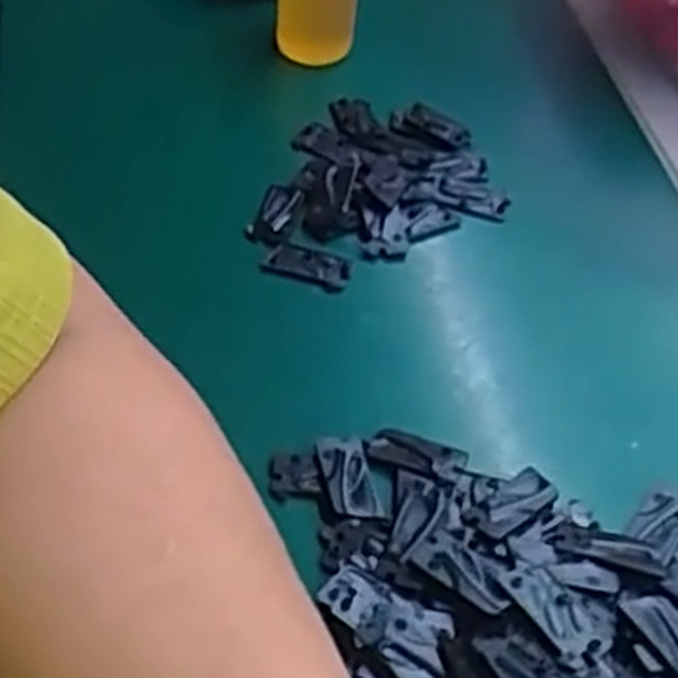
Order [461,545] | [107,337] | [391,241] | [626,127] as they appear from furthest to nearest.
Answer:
[626,127]
[391,241]
[461,545]
[107,337]

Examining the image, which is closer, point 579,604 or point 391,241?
point 579,604

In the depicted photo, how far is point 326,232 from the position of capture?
1.533ft

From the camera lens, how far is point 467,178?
491 millimetres

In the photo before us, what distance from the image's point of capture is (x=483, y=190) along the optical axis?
1.605 feet

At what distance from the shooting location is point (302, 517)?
376 mm

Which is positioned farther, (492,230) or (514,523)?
(492,230)

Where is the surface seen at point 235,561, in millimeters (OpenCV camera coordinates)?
(-27, 59, 297)

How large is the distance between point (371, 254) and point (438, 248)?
3.0 cm

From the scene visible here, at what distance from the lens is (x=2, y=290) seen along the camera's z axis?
0.29m

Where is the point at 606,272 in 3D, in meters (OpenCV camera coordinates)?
(0.111, -0.028, 0.479)

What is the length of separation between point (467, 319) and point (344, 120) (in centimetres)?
12.2

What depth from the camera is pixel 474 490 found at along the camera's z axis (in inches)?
15.06

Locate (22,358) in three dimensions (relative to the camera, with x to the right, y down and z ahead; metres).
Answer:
(-0.086, 0.005, 0.301)

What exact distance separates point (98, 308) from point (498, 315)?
0.18 m

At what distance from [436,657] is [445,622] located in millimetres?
14

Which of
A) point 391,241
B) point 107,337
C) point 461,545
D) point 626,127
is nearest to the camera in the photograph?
point 107,337

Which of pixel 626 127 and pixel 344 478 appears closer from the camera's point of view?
pixel 344 478

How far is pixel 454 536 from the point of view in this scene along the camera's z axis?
368 millimetres

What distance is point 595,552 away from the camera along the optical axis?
36.7 cm

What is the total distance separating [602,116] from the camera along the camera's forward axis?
54.6cm

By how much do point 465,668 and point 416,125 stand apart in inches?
10.32

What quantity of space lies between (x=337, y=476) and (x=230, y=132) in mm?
201
